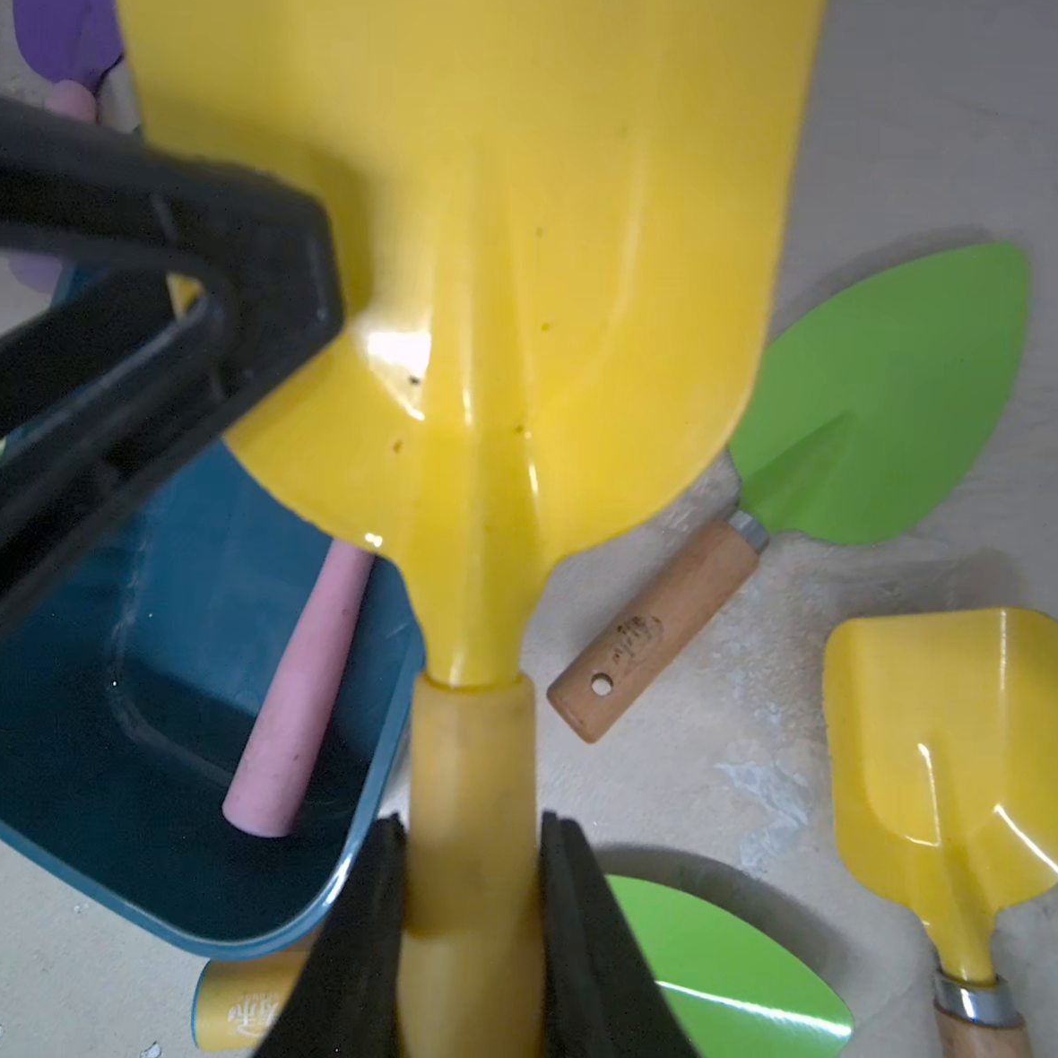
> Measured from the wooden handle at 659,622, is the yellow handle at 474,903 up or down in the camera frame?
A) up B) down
B
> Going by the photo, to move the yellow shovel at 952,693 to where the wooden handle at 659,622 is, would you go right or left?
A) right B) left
B
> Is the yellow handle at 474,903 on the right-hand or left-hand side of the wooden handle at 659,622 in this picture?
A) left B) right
A
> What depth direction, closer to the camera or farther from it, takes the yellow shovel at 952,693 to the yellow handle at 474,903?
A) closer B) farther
A
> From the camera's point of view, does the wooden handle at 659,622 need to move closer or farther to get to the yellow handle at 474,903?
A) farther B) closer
B
